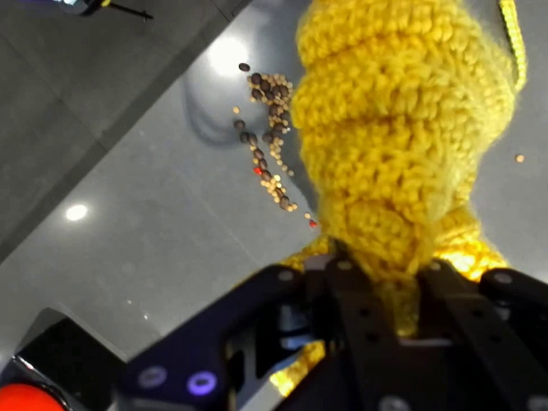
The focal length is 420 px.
**Question:** The spot at <417, 307> is how far from the camera?
**Answer:** About 12.5 centimeters.

**Question:** Find the difference in distance from the camera, the spot at <189, 208> versus the spot at <413, 278>.
**Answer:** About 30.5 centimeters.

**Question:** checking depth order, the spot at <374, 44> or the spot at <109, 366> nearer the camera?
**Answer:** The spot at <374, 44>.

